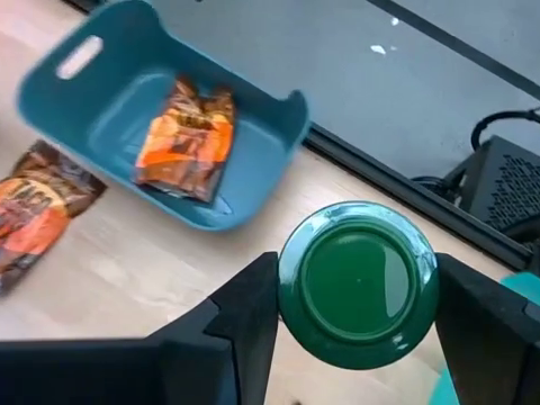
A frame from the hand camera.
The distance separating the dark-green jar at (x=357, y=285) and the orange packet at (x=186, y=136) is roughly 29.8 cm.
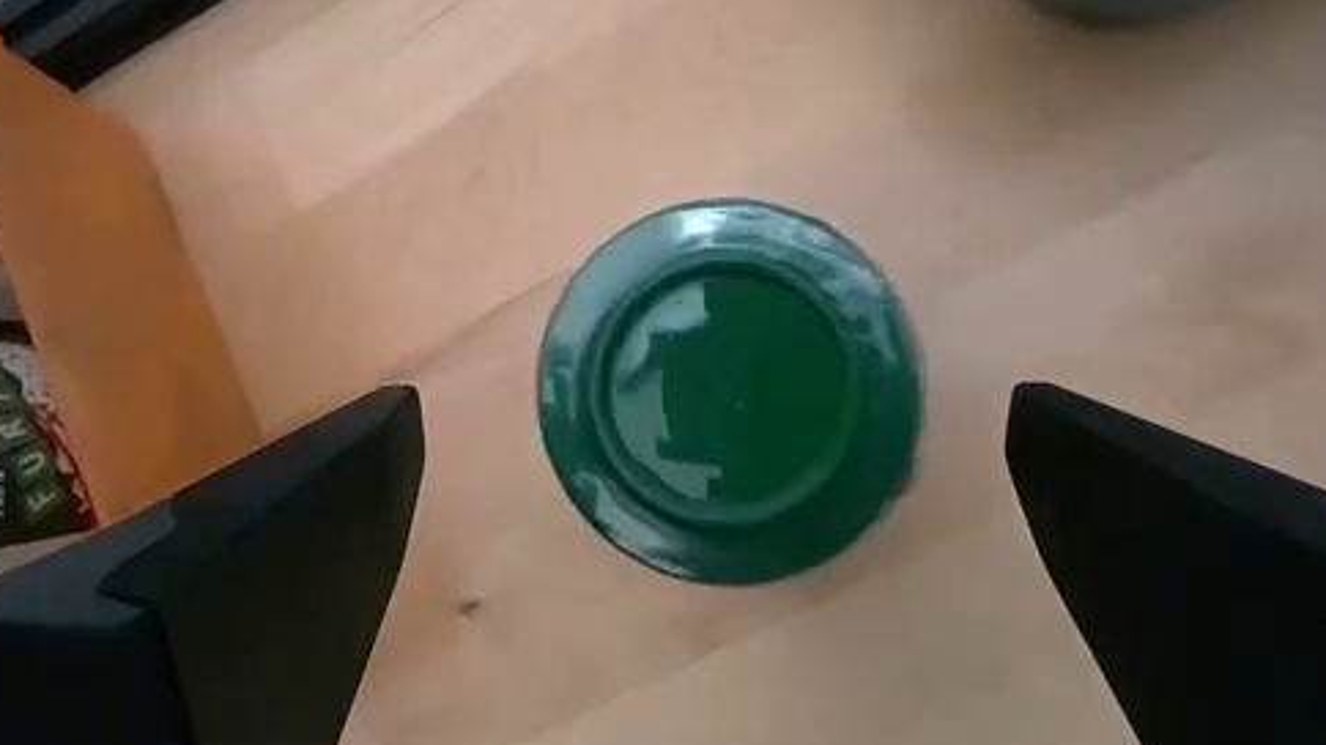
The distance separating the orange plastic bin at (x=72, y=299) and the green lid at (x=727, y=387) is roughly 14.7 cm.
